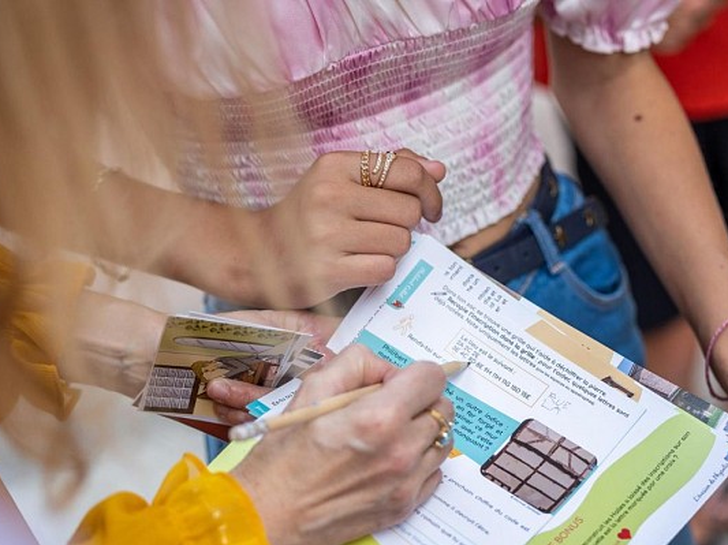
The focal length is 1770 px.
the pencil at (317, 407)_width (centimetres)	0.6
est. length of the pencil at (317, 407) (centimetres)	13.4
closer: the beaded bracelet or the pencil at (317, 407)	pencil
